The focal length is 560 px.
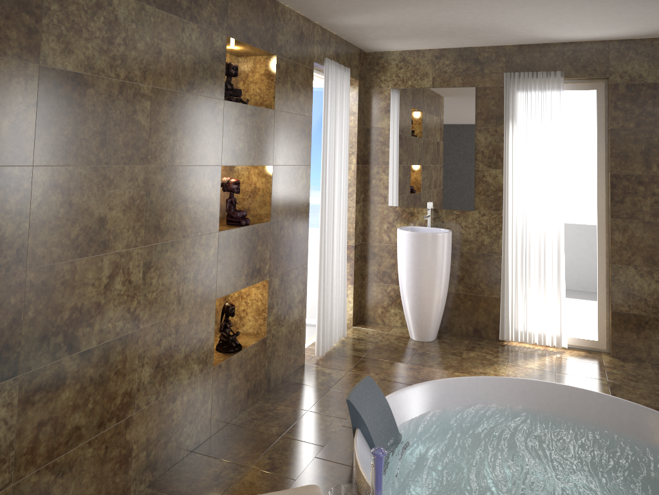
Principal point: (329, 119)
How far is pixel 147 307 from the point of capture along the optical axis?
249cm

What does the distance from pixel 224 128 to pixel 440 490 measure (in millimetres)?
1980

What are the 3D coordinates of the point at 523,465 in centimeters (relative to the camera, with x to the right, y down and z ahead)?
(90, 161, 259)

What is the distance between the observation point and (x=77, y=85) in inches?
83.9

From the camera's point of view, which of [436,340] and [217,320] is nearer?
[217,320]

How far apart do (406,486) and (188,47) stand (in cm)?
222

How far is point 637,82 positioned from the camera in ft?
14.4

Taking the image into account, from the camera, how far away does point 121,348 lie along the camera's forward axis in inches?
92.1

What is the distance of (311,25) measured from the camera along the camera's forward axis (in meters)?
4.12

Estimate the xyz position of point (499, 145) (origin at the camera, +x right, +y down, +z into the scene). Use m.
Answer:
(1.46, 0.22, 4.76)

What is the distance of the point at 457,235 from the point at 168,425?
9.64 ft

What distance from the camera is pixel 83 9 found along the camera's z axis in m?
2.16

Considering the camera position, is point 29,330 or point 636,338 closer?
point 29,330

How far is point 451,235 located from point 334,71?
66.2 inches

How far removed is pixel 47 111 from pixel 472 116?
3.65 meters

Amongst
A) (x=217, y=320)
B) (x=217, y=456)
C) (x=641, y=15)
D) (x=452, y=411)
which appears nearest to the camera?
(x=217, y=456)

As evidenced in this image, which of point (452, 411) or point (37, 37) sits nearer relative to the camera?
point (37, 37)

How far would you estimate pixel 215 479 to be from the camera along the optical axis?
2.55m

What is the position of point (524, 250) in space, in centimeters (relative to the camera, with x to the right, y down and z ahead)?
(162, 109, 462)

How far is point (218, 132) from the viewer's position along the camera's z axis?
3.00 meters

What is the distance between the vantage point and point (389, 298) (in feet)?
16.5

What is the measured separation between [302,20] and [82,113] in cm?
209

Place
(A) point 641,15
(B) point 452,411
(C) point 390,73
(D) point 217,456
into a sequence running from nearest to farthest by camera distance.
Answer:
(D) point 217,456 < (B) point 452,411 < (A) point 641,15 < (C) point 390,73
